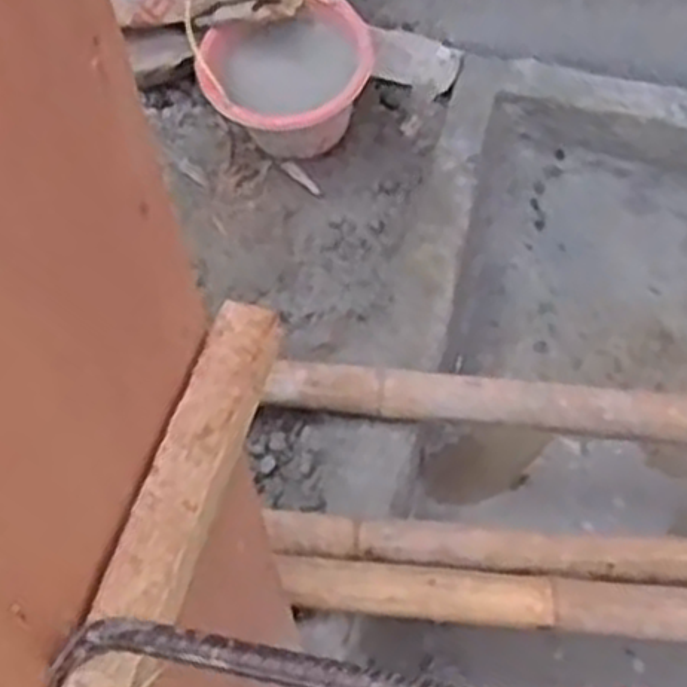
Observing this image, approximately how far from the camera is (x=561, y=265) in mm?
1997

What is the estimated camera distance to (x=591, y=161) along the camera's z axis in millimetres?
2074

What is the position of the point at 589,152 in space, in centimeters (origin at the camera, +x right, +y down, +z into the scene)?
(46.3, -36.0, 207.0)

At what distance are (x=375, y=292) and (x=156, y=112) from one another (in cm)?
60.1

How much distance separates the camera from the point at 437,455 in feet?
5.837

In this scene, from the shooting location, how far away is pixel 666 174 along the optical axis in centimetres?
205.7

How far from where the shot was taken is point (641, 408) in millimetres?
1524

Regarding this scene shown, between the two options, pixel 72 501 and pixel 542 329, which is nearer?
pixel 72 501

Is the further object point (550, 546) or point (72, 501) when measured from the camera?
point (550, 546)

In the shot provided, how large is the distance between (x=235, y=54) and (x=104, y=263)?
4.405 feet

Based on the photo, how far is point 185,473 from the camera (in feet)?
2.408

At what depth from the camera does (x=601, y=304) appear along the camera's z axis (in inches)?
77.61

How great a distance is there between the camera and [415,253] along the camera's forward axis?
180.8cm

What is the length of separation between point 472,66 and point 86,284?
1556mm

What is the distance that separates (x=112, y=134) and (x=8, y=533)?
219mm

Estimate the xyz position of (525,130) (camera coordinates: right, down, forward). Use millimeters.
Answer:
(341, -399, 2057)

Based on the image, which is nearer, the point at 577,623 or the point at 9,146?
the point at 9,146

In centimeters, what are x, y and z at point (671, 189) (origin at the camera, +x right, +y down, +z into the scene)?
(61.2, -28.8, 205.9)

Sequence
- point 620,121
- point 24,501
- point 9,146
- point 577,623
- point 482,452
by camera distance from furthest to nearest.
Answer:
point 620,121, point 482,452, point 577,623, point 24,501, point 9,146

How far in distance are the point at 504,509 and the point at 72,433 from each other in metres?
1.208

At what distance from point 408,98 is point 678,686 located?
1.115 m

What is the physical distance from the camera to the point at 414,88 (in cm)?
206.3

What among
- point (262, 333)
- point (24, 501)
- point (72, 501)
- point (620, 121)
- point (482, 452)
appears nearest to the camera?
point (24, 501)
